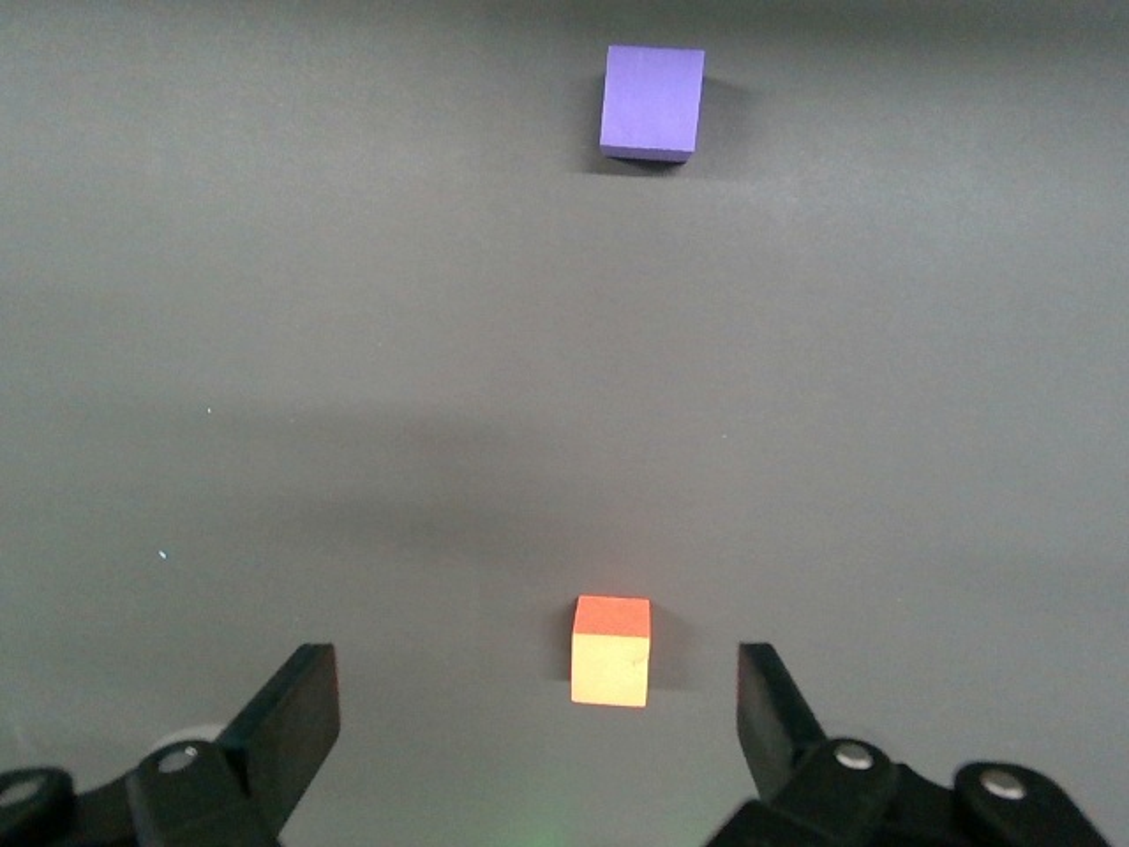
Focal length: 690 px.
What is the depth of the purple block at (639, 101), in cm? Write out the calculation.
Physical size ≈ 5.9 cm
Opposite edges: (603, 99), (696, 106)
Size in pixels = sqrt((696 - 603)^2 + (106 - 99)^2) = 93 px
Depth = focal length * physical size / size in pixels = 690 * 5.9 / 93 = 43.8 cm
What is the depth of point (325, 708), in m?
0.15
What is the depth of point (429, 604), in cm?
60.2
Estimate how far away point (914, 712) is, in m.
0.58
